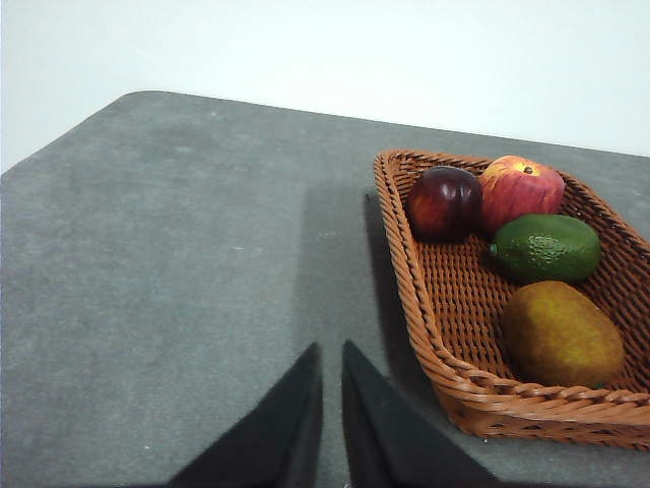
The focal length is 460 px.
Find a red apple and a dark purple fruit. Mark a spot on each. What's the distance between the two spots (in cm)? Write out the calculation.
Red apple: pixel (521, 189), depth: about 37.2 cm
Dark purple fruit: pixel (444, 201), depth: about 36.6 cm
Gap in the image plane: about 6.4 cm
Depth gap = 37.2 - 36.6 = 0.6 cm
Distance = sqrt(gap in the image plane^2 + depth gap^2) = sqrt(6.4^2 + 0.6^2) = 6.4 cm
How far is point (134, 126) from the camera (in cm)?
56.1
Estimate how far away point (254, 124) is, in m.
0.626
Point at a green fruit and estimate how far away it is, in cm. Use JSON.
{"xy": [543, 247], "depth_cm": 33.5}
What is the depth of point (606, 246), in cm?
35.9
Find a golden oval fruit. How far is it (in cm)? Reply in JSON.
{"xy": [562, 333], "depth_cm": 25.2}
